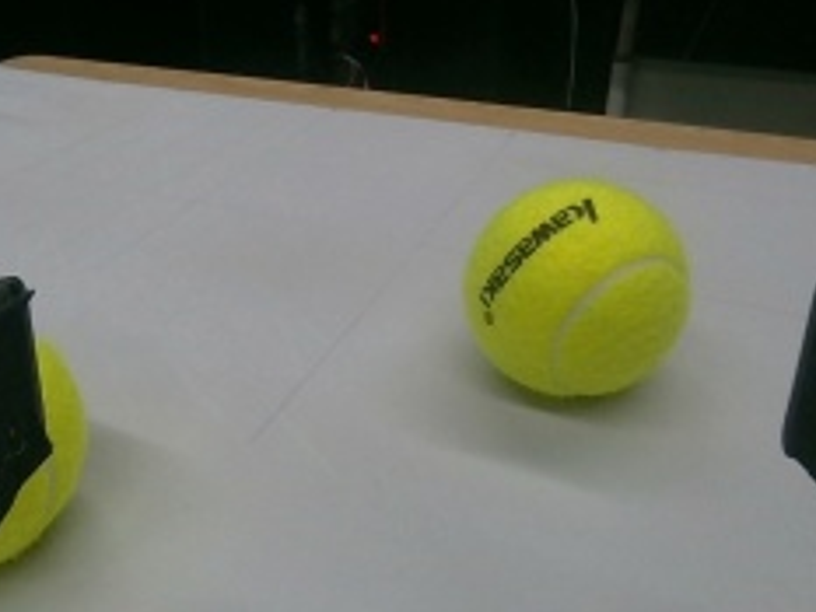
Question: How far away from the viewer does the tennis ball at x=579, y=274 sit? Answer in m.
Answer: Around 0.206 m.

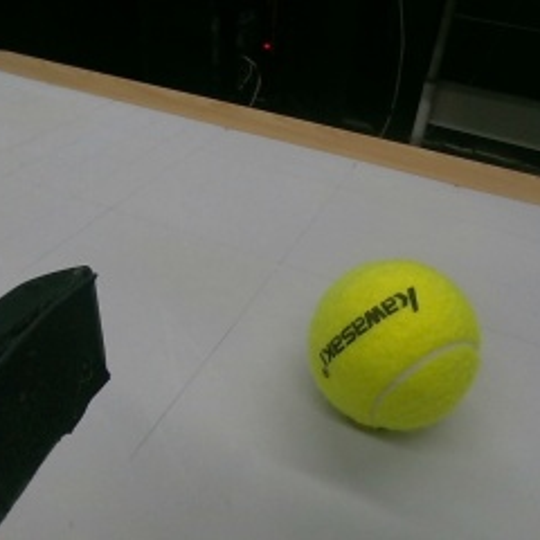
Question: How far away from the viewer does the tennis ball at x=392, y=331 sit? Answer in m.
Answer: Around 0.166 m.

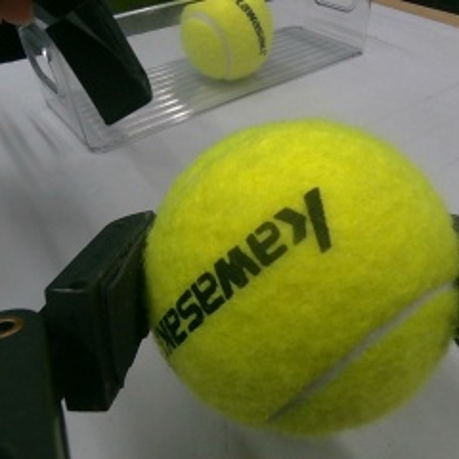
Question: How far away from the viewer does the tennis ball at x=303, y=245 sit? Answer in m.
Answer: Around 0.069 m.

